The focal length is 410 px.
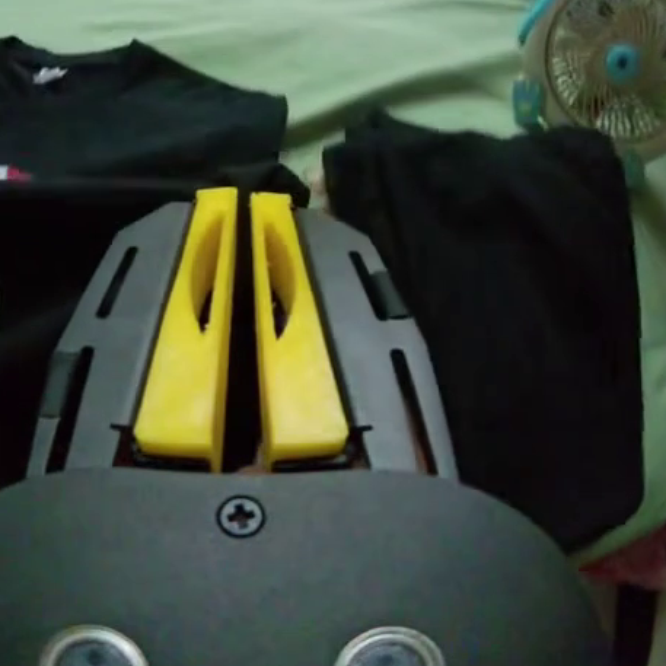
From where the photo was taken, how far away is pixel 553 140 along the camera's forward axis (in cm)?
30.4

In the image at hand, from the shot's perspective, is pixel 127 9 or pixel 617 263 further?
pixel 127 9

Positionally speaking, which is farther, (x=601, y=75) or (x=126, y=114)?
(x=601, y=75)

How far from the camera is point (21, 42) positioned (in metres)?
0.298

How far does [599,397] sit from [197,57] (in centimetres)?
51.6

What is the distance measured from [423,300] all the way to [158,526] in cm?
21.3

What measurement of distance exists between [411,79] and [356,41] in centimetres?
11.7

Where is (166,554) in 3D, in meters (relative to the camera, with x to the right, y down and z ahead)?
(-0.020, 0.031, 0.049)

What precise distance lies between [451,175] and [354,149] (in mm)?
74

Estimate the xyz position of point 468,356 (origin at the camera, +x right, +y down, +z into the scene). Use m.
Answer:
(0.079, 0.016, 0.241)

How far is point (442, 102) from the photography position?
44.7cm

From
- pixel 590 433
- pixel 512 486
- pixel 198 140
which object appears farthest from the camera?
pixel 198 140

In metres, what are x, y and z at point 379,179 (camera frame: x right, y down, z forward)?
(0.034, -0.101, 0.264)

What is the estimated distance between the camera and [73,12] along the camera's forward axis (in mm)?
347

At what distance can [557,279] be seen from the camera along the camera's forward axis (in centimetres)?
28.2

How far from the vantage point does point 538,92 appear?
467 millimetres

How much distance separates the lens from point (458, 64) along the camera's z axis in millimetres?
465

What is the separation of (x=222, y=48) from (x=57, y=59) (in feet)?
0.662

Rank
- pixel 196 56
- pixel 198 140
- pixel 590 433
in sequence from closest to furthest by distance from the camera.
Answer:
pixel 590 433 → pixel 198 140 → pixel 196 56

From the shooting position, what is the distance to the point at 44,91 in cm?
30.1

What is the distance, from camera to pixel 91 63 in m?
0.322

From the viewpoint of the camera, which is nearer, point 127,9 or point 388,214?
point 388,214

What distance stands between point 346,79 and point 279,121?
0.141 m
